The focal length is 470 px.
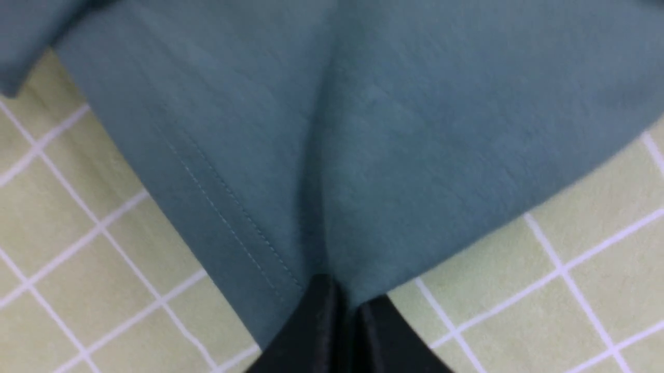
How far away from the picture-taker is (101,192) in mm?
190

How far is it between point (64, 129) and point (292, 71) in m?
0.10

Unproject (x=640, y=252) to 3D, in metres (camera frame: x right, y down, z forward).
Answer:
(0.115, 0.022, 0.176)

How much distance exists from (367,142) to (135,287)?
122 millimetres

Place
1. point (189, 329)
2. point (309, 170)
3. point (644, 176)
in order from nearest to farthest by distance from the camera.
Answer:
point (309, 170)
point (644, 176)
point (189, 329)

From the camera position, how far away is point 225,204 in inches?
5.80

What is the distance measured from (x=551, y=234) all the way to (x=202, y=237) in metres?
0.13

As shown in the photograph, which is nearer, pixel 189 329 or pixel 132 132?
pixel 132 132

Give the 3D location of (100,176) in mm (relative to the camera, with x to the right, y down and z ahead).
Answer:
(-94, -6, 189)

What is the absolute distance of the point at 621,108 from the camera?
0.15 m

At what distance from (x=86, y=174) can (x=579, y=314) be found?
0.20m

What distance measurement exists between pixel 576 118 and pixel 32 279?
0.732 feet

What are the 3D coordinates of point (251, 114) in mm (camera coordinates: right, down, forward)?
(-26, -25, 149)

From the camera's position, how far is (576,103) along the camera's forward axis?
0.502 feet

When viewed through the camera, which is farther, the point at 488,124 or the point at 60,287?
the point at 60,287

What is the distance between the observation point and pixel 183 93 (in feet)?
0.48

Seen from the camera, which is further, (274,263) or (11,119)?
(11,119)

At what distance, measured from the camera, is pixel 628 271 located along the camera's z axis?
0.18 m

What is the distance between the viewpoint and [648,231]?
0.17 meters

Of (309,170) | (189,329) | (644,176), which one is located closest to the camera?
(309,170)

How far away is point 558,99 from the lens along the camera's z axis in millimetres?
152

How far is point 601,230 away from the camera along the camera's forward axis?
17.6cm

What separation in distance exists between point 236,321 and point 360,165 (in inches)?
3.81
